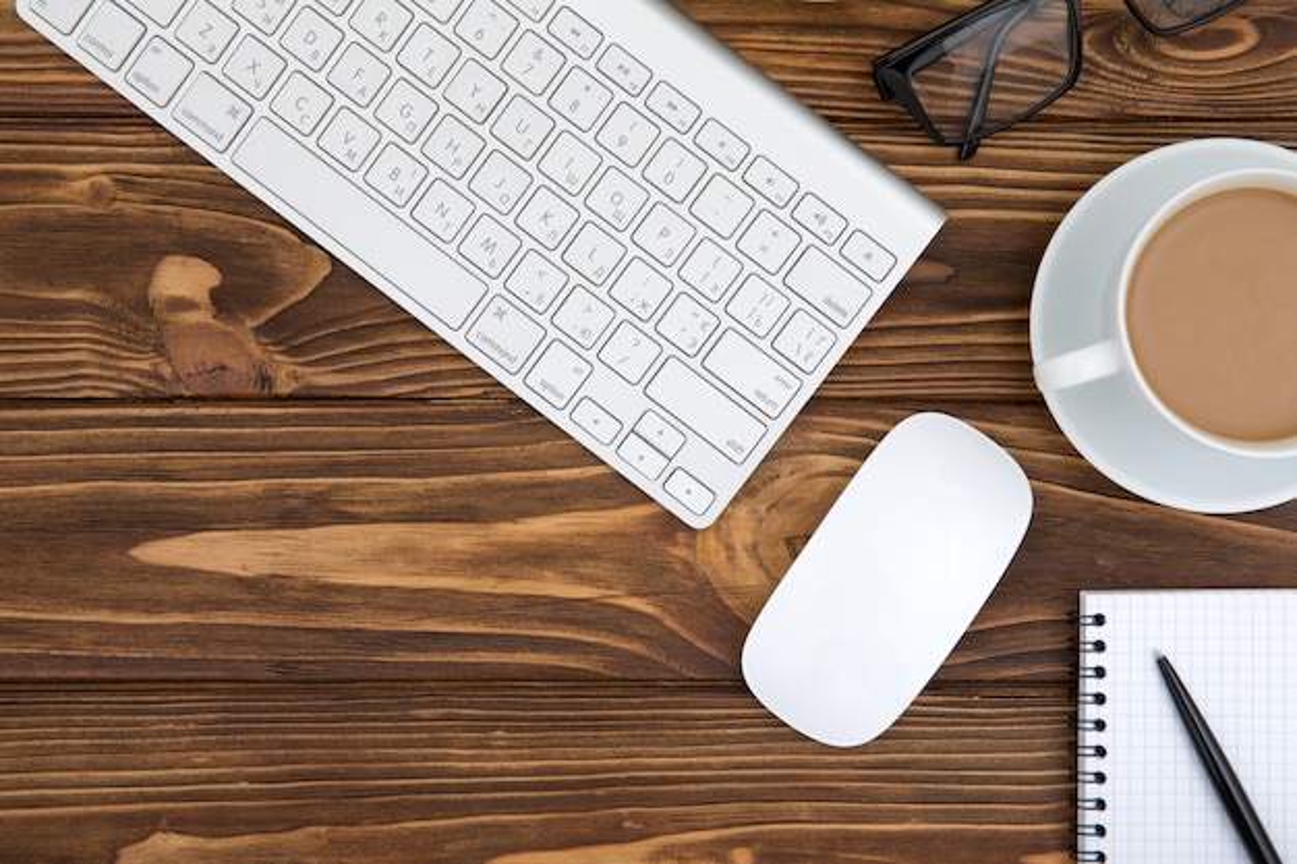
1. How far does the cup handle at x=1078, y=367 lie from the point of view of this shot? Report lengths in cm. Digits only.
60.1
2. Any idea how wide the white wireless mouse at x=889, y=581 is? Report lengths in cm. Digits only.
5.8
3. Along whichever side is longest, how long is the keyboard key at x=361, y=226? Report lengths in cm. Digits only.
9.3
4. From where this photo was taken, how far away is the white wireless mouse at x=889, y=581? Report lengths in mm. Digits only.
645
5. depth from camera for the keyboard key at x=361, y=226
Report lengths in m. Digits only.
0.646
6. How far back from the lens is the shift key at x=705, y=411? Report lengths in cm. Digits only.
64.5
